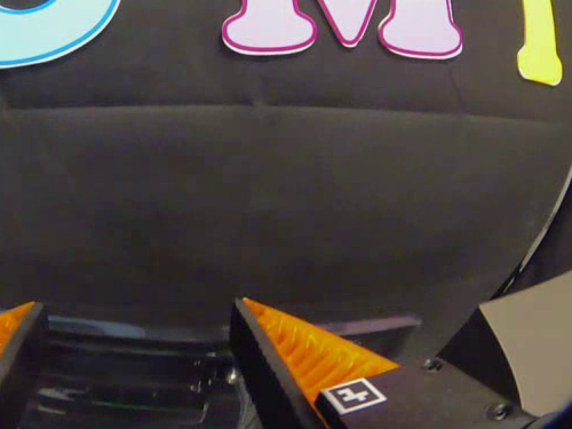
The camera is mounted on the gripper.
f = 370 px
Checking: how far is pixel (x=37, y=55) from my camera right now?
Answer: about 12.8 in
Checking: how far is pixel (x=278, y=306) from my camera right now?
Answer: about 25.1 in
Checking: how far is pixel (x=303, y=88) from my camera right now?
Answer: about 17.4 in
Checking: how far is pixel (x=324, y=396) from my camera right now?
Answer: about 3.5 in
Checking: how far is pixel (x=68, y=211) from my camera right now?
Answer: about 17.5 in
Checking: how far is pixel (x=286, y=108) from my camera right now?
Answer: about 17.7 in
